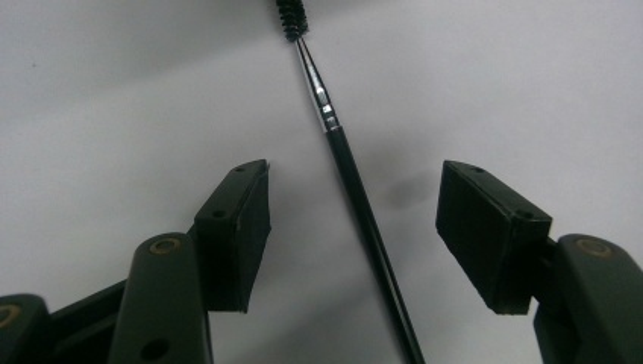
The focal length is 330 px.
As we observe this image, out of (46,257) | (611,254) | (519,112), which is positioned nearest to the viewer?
(611,254)

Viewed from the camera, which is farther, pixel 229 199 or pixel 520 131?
pixel 520 131

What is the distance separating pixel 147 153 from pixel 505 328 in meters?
0.15

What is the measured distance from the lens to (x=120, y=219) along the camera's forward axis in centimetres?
10.3

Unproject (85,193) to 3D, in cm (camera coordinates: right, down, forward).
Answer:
(-7.3, 0.3, 10.1)

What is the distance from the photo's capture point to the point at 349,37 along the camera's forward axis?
4.34 inches

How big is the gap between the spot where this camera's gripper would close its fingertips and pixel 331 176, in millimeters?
8

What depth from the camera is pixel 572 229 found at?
0.433 ft

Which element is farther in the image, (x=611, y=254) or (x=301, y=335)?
(x=301, y=335)

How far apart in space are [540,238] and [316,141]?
0.07m

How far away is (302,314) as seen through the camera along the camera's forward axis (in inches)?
4.55

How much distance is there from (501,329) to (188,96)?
0.475 feet

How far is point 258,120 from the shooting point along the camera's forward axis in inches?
4.23

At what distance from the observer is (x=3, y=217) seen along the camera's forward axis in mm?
97

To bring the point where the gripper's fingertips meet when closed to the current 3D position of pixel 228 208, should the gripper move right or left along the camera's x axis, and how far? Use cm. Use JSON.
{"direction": "left", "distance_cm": 3.0}

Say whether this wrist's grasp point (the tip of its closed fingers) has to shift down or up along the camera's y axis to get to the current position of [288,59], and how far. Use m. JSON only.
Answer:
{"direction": "up", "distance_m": 0.042}

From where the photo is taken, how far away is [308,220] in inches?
4.45

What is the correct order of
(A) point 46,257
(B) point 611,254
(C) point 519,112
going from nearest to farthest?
1. (B) point 611,254
2. (A) point 46,257
3. (C) point 519,112

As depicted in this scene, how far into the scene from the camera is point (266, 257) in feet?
0.37

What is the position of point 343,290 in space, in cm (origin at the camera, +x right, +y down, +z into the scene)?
(0.8, 3.9, 11.7)

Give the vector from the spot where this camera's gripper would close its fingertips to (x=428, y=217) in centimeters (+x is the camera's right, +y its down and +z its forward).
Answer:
(2.9, 1.1, 0.9)

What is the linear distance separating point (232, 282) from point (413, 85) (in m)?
0.09

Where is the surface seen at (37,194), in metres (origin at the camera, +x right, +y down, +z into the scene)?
(-0.086, 0.004, 0.098)

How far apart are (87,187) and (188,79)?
0.05m

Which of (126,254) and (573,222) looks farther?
(573,222)

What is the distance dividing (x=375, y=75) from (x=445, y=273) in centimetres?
7.7

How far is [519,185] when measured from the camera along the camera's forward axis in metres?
0.13
